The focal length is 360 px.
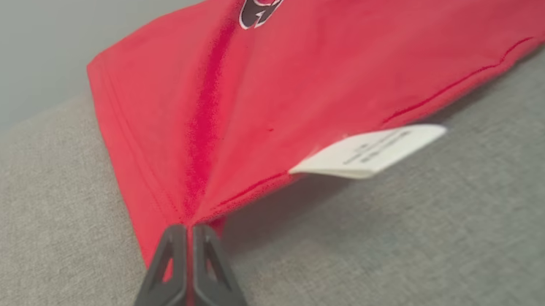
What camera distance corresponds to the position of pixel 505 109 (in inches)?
6.57

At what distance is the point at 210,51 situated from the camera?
0.210 meters

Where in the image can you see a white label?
(367,151)

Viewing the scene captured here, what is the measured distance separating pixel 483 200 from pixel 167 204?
0.114m

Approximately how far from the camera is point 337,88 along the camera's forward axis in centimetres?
16.9

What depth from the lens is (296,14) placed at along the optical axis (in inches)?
8.00

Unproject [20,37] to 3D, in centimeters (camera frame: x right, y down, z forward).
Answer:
(-33.7, -16.0, 44.1)

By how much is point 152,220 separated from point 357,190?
0.081 metres

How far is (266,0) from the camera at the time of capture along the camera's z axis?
25.0cm

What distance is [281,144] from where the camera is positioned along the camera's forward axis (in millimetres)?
148

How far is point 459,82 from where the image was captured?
0.168 metres

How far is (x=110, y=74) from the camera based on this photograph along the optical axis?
0.231m

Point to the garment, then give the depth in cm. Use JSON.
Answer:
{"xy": [204, 120], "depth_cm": 17.9}

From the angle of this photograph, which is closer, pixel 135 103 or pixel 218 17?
pixel 135 103

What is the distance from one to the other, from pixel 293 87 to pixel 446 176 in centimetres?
7.3

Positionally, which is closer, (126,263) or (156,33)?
(126,263)

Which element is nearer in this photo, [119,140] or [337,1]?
[119,140]

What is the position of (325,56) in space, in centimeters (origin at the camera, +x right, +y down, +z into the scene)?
(2.4, -4.6, 18.9)

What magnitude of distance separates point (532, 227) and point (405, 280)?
4.5 centimetres
